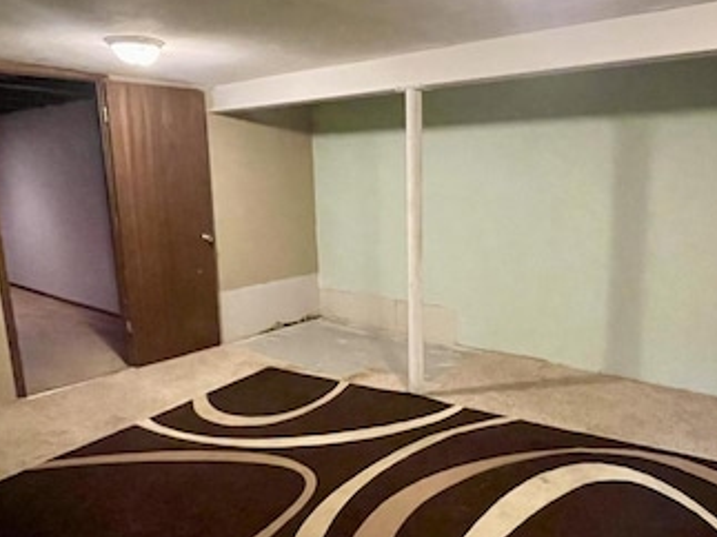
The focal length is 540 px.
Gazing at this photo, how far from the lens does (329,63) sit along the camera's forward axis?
3931 millimetres

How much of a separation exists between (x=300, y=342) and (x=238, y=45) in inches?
105

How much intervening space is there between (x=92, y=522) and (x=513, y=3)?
10.0 feet

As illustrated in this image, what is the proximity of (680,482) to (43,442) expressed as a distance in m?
3.49

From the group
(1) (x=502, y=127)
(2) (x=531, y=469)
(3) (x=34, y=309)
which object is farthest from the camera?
(3) (x=34, y=309)

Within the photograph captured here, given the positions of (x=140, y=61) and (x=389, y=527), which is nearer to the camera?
(x=389, y=527)

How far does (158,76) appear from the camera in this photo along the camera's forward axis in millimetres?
4430

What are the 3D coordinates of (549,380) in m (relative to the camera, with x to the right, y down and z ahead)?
(1.43, 0.83, 3.86)

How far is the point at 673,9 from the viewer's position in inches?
100

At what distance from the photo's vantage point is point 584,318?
4.00m

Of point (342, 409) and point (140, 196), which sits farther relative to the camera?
point (140, 196)

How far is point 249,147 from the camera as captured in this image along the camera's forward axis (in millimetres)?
5259

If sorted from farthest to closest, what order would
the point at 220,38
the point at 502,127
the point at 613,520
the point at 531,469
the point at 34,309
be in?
the point at 34,309 > the point at 502,127 > the point at 220,38 > the point at 531,469 > the point at 613,520

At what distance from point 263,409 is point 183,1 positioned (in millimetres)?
2373

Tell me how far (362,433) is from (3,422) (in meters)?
2.33

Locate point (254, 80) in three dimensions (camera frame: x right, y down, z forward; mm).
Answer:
(-801, -1503, 4546)

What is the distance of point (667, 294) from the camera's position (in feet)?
11.8

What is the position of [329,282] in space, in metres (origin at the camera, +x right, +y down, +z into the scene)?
(-0.26, 0.17, 5.87)

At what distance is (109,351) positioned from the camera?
5.06m

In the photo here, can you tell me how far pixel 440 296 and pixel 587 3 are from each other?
279 centimetres

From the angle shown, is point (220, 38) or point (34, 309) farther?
point (34, 309)

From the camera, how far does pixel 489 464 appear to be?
273 centimetres

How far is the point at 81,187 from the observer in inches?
251
